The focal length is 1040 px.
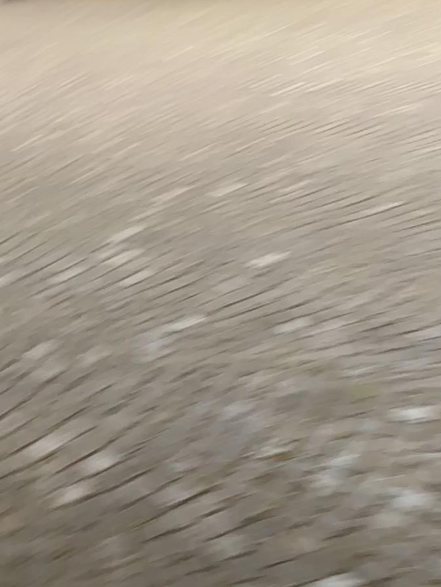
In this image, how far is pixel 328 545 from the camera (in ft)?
8.83

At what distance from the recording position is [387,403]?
3.32 m

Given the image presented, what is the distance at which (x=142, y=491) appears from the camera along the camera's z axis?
2.98 m

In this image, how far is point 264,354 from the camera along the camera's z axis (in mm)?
3743

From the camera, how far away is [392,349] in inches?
145

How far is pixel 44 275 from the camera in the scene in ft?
15.3

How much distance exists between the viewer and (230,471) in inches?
120
